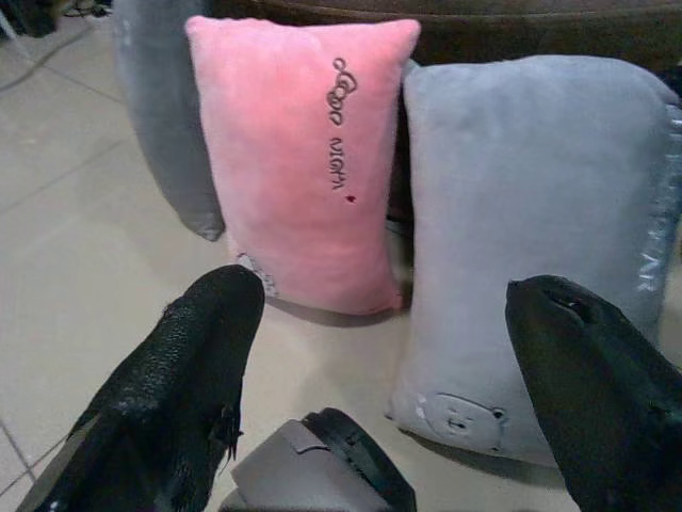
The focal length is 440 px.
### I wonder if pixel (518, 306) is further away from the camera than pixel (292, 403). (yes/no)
no

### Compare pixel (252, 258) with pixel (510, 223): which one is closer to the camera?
pixel (510, 223)

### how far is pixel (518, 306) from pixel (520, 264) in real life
30.3 centimetres

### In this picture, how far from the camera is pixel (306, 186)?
45.9 centimetres

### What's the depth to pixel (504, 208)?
37.7 centimetres

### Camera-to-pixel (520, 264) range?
37.8 centimetres

